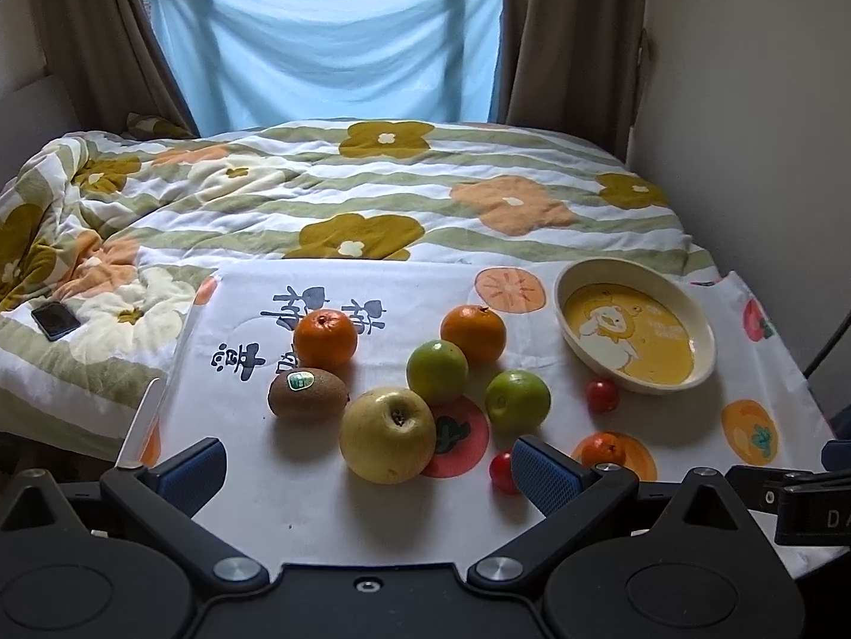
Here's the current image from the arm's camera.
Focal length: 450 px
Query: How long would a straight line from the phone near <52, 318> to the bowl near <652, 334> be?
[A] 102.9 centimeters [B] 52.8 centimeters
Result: [A] 102.9 centimeters
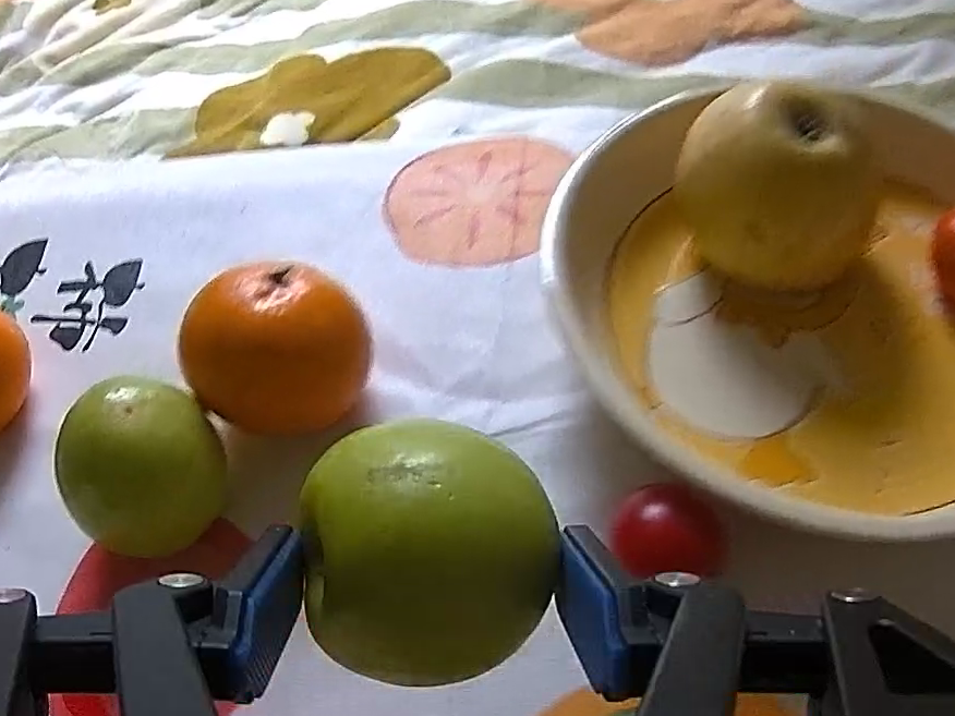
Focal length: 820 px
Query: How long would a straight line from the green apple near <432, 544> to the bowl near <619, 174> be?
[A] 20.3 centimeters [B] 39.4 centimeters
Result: [A] 20.3 centimeters
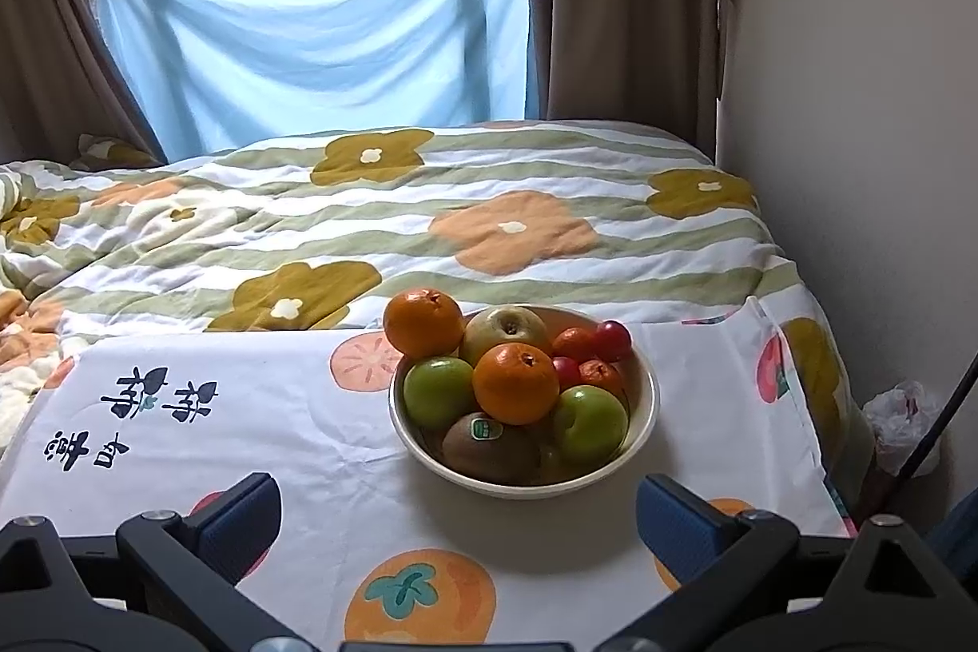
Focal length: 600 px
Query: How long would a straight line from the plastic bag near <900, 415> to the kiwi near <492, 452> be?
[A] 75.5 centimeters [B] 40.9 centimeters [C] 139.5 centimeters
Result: [A] 75.5 centimeters
